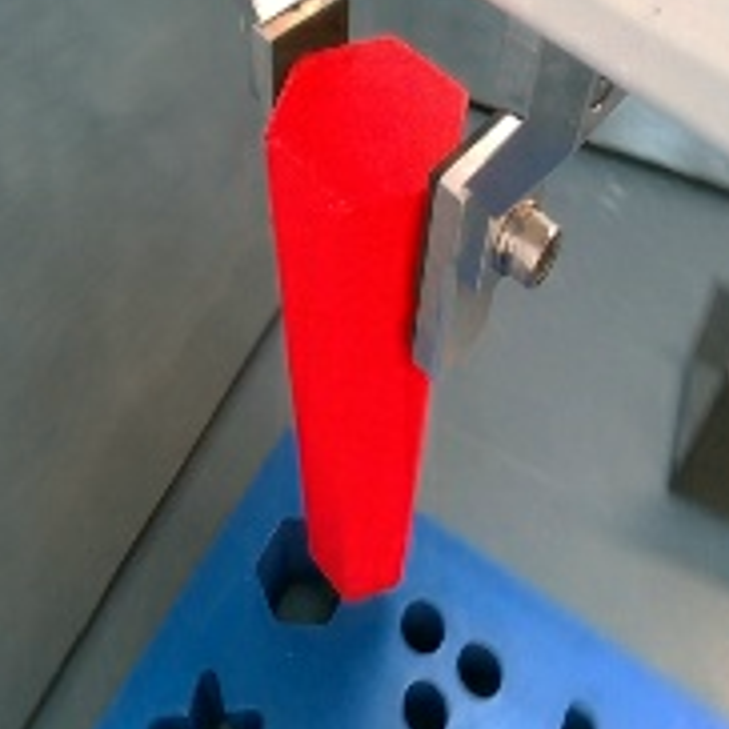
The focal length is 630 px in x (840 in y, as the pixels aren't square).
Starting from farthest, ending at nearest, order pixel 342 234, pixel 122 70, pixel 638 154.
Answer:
1. pixel 638 154
2. pixel 122 70
3. pixel 342 234

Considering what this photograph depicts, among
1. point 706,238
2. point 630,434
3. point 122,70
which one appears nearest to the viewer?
point 122,70

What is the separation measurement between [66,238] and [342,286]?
25.0 cm

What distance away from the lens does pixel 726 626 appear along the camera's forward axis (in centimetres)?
32.2

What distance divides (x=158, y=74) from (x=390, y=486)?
279mm

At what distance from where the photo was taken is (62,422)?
12.18 inches

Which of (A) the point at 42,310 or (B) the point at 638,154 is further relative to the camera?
(B) the point at 638,154

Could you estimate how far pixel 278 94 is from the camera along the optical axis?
0.13m

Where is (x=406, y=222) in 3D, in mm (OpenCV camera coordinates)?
(8, -20, 122)

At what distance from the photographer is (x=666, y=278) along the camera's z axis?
0.45 meters

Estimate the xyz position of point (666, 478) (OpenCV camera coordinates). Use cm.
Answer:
(17.3, 4.9, 36.7)

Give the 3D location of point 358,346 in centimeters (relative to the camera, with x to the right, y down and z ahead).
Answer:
(-0.1, -0.3, 14.2)

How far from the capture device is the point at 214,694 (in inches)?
10.59

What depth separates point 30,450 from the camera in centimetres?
29.7

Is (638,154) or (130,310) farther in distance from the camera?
(638,154)

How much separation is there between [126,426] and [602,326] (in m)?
0.30

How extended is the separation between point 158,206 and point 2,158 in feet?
0.28

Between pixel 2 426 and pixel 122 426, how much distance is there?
2.38 inches

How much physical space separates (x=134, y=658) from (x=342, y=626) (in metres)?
0.12

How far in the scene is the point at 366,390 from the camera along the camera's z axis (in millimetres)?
153

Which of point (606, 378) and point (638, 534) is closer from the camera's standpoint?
point (638, 534)

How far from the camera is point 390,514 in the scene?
7.74 inches

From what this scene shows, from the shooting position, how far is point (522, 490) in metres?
0.36
